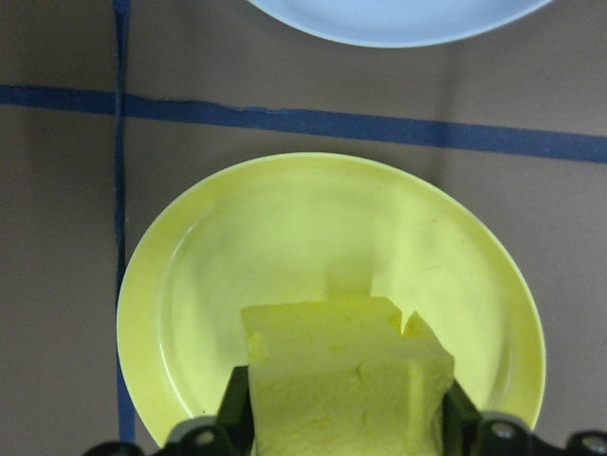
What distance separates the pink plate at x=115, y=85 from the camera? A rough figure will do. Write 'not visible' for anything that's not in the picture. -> not visible
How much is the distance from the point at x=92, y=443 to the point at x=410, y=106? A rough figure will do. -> 0.26 m
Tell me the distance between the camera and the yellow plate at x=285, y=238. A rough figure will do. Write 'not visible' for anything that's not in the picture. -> 0.20 m
